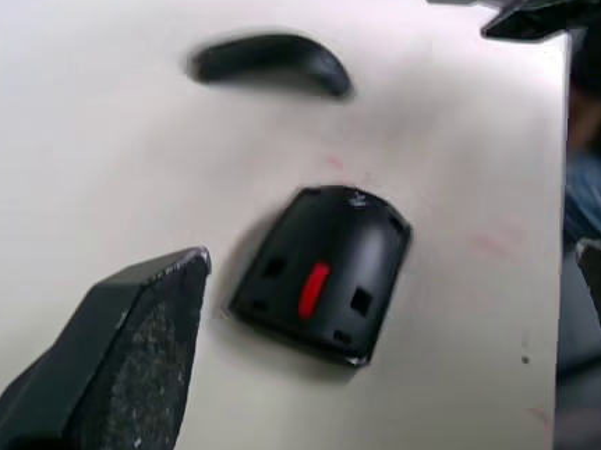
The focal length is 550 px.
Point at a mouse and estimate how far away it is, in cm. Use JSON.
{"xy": [248, 55], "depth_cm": 35.3}
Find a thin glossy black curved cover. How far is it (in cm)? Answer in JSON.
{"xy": [317, 284], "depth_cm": 19.8}
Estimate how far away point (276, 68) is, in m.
0.361
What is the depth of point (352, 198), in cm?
23.9
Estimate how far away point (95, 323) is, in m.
0.067
